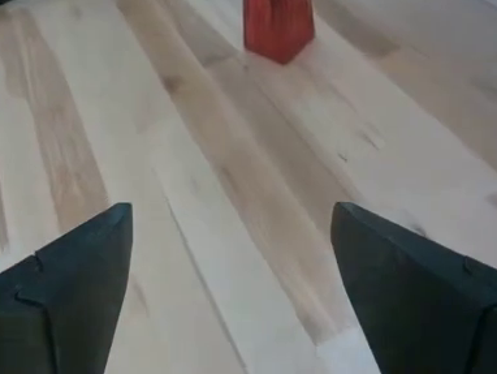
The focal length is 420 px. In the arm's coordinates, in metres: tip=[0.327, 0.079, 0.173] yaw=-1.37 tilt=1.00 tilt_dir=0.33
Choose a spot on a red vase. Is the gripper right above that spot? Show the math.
Red vase: at (279, 30)
Where the gripper would land: (270, 354)
Gap right in the picture ≈ 0.036 m
Gap up in the picture ≈ 0.259 m
Picture right, in the arm's axes = (cos(yaw), sin(yaw)) = (cos(-1.37), sin(-1.37)) = (0.199, -0.980)
Picture up, in the arm's axes = (-sin(yaw), cos(yaw)) = (0.980, 0.199)
Move = gap right × picture right + gap up × picture up = 0.036 × (0.199, -0.980) + 0.259 × (0.980, 0.199) = (0.261, 0.016) m
Goal = tip + move = (0.327, 0.079) + (0.261, 0.016) = (0.588, 0.095) m
Distance to move = √(0.261² + 0.016²) = 0.261 m
Lined up (within 0.02 m)? 0.261 ≥ 0.02, so no
